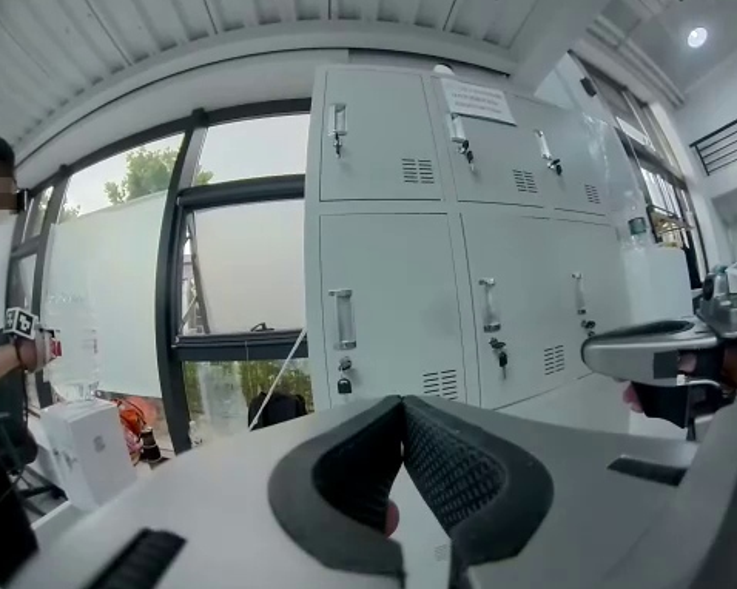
how far away is the spot at x=222, y=171 from the camera in this shot
In centimetres, please. Number only. Answer: 120.3
Check whether the distance from the camera to the spot at x=464, y=222 exceeds 85 centimetres. Return a boolean. Answer: False
Can you estimate how far the spot at x=298, y=154 is from the spot at x=455, y=147, in centimetres? Number only. Answer: 111.0
